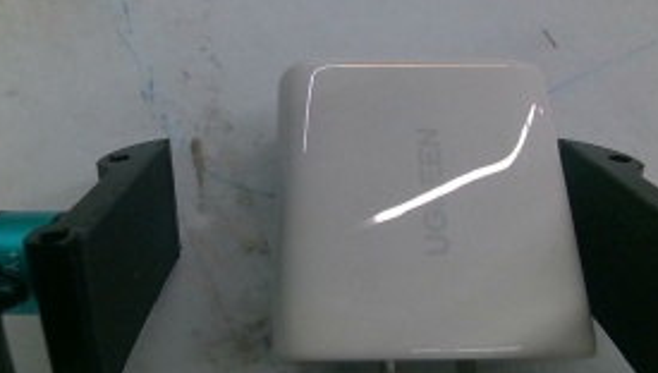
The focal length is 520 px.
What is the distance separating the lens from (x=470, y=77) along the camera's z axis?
0.269 feet

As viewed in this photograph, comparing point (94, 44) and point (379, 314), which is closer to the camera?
point (379, 314)

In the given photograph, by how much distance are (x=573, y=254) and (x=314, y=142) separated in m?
0.041

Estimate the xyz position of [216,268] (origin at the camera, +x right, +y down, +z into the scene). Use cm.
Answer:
(-2.2, 1.6, 10.2)

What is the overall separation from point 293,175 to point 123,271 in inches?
1.12

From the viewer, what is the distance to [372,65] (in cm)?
8.7

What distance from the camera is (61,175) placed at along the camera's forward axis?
10.7 centimetres

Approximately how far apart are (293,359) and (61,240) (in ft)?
0.111

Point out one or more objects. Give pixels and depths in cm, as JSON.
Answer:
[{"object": "white charger block", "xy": [431, 228], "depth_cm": 7.8}]

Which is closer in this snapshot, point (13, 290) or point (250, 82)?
point (13, 290)

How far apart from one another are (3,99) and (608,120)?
0.444 feet

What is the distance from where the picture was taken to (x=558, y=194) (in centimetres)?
7.5

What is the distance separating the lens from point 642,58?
12.4 centimetres

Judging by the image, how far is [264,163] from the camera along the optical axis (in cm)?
11.0

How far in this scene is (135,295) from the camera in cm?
7.8

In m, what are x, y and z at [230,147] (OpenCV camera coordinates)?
(-0.021, -0.009, 0.111)

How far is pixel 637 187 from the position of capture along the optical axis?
7.6 cm

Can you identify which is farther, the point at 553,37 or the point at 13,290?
the point at 553,37
